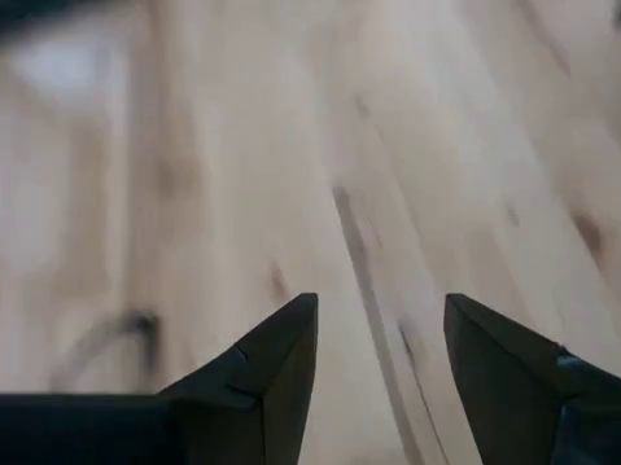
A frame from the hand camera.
**depth of the spot at (246, 145) relative to the spot at (258, 293), how much more
Measure in inches. Round it. Digits only.**
2

**The spot at (342, 434) — depth (inches)? Round it. Digits only.**
9

**From the viewpoint of this shot, is the spot at (472, 250) under 20 inches away?**
Yes

**Check whether the distance from the camera to the spot at (569, 20) is below 8 inches.**
No

**What is the depth value of the spot at (173, 80) (inches)? Round it. Digits only.**
15

